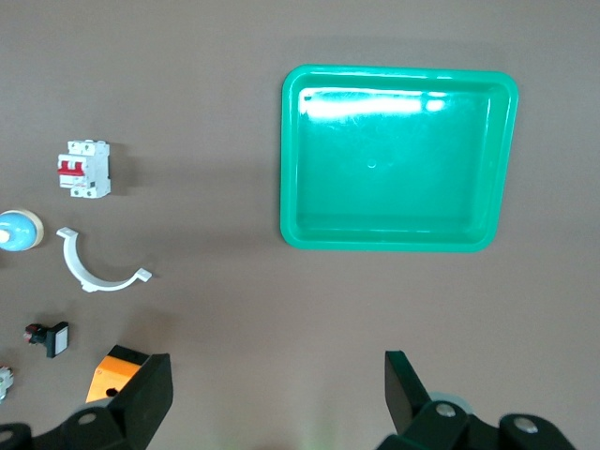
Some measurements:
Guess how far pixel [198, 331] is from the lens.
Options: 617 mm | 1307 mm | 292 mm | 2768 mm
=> 617 mm
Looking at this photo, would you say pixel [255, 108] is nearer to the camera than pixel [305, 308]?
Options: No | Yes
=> Yes
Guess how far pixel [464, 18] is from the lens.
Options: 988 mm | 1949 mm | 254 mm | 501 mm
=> 501 mm
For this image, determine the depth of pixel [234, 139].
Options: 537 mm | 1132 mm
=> 537 mm
